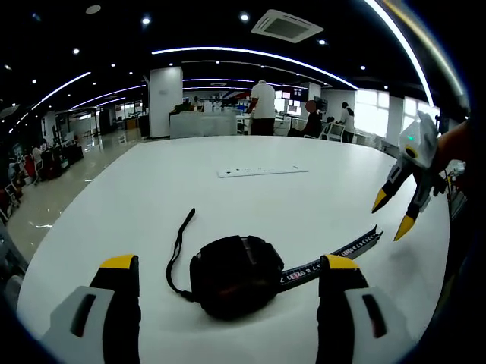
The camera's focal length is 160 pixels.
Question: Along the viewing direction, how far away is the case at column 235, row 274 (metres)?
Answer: Along the camera's viewing axis, the case at column 235, row 274 is 0.103 metres out.

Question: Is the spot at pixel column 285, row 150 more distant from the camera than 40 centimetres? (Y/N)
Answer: Y

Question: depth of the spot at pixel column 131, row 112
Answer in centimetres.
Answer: In camera coordinates, the spot at pixel column 131, row 112 has a depth of 438.5 centimetres.

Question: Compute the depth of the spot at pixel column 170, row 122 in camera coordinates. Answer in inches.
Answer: Along the camera's viewing axis, the spot at pixel column 170, row 122 is 36.2 inches out.

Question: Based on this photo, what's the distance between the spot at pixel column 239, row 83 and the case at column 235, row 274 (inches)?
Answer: distance from the spot at pixel column 239, row 83 to the case at column 235, row 274 is roughly 252.2 inches

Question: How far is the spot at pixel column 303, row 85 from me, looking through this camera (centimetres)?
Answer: The range from the camera to the spot at pixel column 303, row 85 is 517.0 centimetres.

